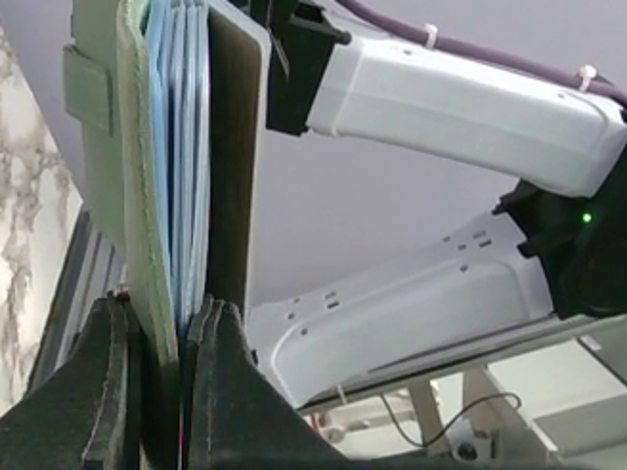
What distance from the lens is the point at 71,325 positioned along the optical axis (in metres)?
0.601

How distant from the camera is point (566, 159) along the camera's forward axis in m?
0.436

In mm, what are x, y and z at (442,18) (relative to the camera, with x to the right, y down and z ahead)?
(119, -203, 720)

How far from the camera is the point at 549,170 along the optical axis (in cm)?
43.8

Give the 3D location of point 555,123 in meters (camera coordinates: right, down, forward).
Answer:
(0.129, -0.061, 0.424)

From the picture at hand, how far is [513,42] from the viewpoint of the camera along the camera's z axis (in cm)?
74.2

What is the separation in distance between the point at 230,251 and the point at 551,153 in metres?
0.338

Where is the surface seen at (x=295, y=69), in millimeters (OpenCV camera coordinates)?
(-10, -82, 372)

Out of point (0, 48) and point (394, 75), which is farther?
point (0, 48)

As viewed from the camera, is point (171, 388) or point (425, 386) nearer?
point (171, 388)

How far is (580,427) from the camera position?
123.62 inches

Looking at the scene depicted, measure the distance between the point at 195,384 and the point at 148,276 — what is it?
20mm

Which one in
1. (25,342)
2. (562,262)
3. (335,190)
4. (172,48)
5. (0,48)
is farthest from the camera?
(335,190)

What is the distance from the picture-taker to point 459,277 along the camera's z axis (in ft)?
1.582

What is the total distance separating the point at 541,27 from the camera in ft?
2.420

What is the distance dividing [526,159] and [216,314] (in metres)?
0.338

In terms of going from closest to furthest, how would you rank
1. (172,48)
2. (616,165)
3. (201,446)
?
(201,446) → (172,48) → (616,165)

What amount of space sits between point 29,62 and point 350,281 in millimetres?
400

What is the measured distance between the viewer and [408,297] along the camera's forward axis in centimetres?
48.6

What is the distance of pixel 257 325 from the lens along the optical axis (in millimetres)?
516

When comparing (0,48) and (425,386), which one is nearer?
(0,48)

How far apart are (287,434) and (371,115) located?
33.1 centimetres

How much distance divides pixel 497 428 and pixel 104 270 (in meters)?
0.550
